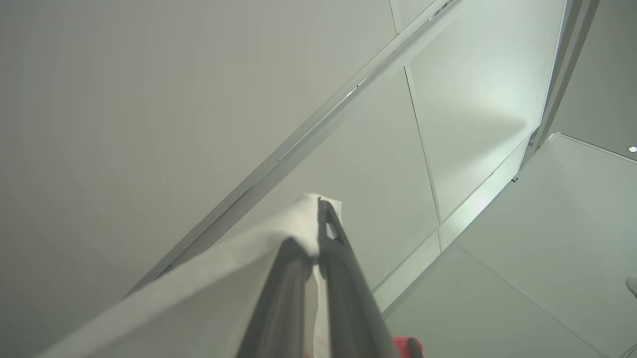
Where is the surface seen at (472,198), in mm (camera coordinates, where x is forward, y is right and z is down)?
(1148, 729, 42)

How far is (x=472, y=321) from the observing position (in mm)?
933

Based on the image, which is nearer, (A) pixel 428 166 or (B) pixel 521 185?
(A) pixel 428 166

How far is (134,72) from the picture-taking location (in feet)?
1.093

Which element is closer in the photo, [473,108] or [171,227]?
[171,227]

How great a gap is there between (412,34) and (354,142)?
0.926ft

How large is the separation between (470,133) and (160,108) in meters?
0.988

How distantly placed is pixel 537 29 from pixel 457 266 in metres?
0.957

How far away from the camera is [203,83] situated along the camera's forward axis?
0.395 metres

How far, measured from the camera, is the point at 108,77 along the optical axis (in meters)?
0.319

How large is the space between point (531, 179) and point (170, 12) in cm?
140.5

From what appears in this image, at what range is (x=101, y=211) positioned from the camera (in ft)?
1.328

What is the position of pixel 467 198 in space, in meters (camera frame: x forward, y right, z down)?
(1.151, 0.703, 0.042)

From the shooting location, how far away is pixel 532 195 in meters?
1.045

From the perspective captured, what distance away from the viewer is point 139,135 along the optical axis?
1.252 ft

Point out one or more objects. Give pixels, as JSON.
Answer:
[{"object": "garment", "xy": [208, 293]}]

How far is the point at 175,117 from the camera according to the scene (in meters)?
0.400
